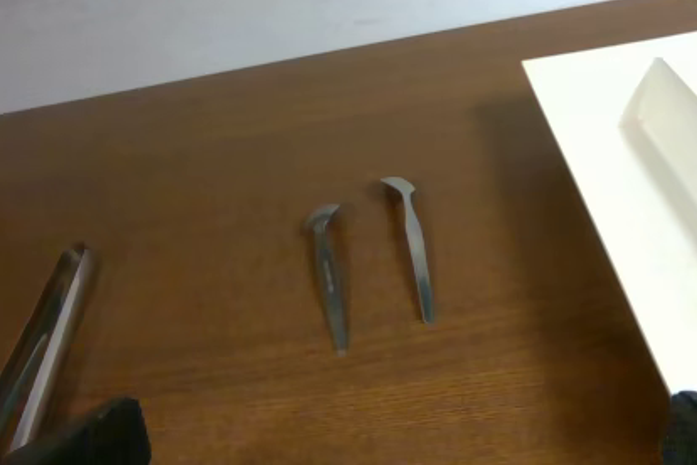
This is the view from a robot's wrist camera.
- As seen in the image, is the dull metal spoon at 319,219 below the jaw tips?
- no
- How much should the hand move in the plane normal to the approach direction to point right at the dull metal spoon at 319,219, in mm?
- 62mm left, 86mm down
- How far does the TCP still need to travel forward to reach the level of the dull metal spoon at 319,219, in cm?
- 27cm
